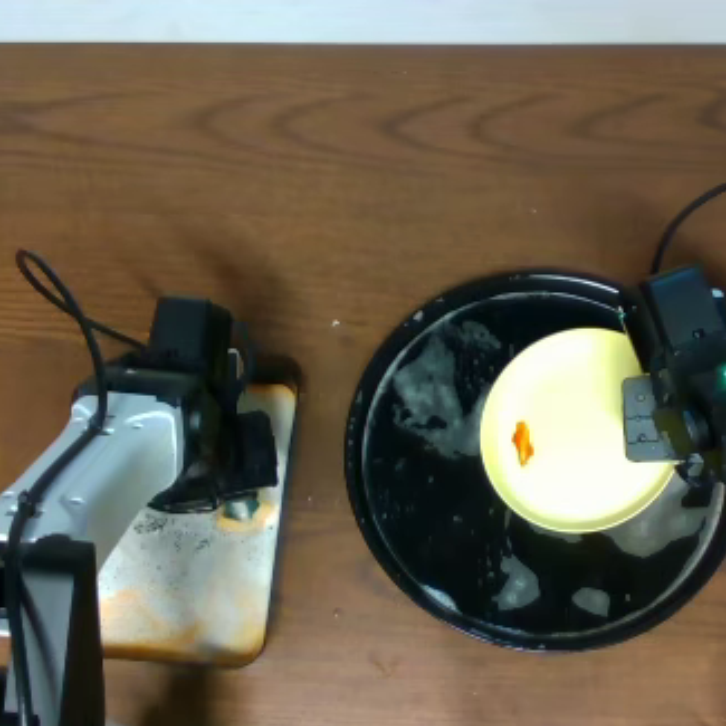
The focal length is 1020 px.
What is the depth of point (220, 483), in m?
0.804
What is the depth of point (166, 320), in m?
0.731
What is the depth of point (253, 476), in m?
0.824
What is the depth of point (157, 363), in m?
0.724
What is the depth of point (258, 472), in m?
0.824
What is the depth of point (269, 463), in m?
0.825
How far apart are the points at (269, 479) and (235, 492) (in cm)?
2.9
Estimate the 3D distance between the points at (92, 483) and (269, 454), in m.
0.295
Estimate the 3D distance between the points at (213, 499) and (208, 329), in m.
0.154
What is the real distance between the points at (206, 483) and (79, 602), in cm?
33.1
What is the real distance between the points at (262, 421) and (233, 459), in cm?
4.9
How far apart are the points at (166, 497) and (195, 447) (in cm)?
16.9
